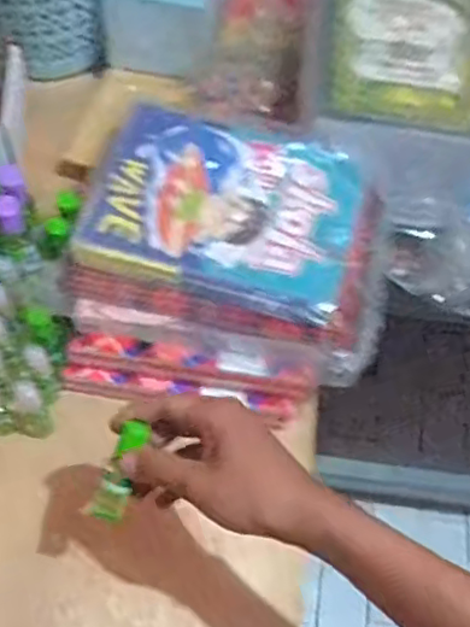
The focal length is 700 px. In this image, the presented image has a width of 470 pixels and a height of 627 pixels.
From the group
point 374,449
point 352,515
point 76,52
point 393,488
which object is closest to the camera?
point 352,515

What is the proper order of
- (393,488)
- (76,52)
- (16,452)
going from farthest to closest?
(393,488), (76,52), (16,452)

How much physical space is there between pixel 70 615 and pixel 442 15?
62.9cm

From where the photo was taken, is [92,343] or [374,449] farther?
[374,449]

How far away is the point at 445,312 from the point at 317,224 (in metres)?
0.20

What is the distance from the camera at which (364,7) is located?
2.386ft

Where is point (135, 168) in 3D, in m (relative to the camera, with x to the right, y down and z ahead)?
(-0.086, -0.118, 0.632)

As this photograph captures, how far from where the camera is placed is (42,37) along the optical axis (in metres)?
0.80

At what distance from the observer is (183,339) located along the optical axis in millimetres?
594

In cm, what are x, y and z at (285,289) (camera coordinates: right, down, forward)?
(3.7, -1.5, 56.4)

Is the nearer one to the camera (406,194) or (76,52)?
(406,194)

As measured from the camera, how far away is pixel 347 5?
2.367 ft

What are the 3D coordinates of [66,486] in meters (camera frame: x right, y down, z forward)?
(-0.147, 0.150, 0.586)

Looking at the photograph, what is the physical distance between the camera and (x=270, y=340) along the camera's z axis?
578 mm

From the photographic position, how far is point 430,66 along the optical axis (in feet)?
2.26

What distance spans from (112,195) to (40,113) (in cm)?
28.7

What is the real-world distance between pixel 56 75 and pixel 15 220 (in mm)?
281

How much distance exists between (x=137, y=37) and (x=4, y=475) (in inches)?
18.53

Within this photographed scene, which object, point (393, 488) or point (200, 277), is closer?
point (200, 277)

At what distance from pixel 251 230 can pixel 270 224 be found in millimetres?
17

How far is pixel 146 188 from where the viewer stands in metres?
0.62

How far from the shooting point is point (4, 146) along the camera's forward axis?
2.302 ft

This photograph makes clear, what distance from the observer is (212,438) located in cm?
42.1
